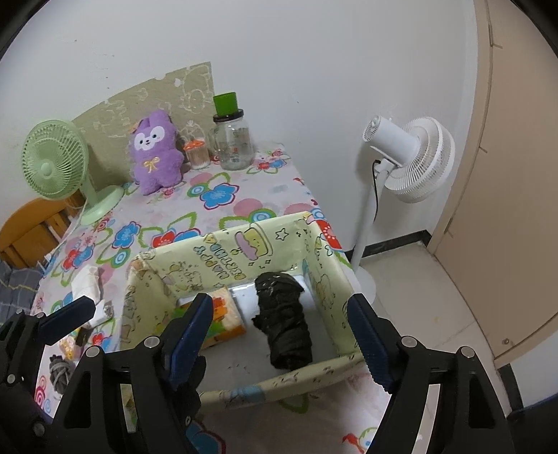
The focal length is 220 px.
How far into the scene is the white floor fan at pixel x=407, y=158, counting from the camera? Round it.
=> The z-distance from the camera to the white floor fan at pixel x=407, y=158 is 54 cm.
How far into the scene is point x=172, y=84, counting from the camera? Round it.
=> The z-distance from the camera to point x=172, y=84 is 46 cm.
How far into the scene is the purple plush at pixel x=155, y=152, counting from the camera? Round it.
=> The z-distance from the camera to the purple plush at pixel x=155, y=152 is 46 cm.
How far into the scene is point x=240, y=88, counting from the camera? Round it.
=> The z-distance from the camera to point x=240, y=88 is 52 cm.
How far into the scene is the rolled black cloth at pixel x=285, y=319, counting from the camera? Round it.
=> The z-distance from the camera to the rolled black cloth at pixel x=285, y=319 is 20 cm.
How far into the scene is the yellow-green cartoon storage box at pixel x=231, y=255, counting from the camera? Round it.
=> The z-distance from the camera to the yellow-green cartoon storage box at pixel x=231, y=255 is 23 cm.
Need the camera-distance difference: point x=455, y=296 minus point x=309, y=85. Round it.
=> Point x=455, y=296 is more remote from the camera than point x=309, y=85 by 35 cm.
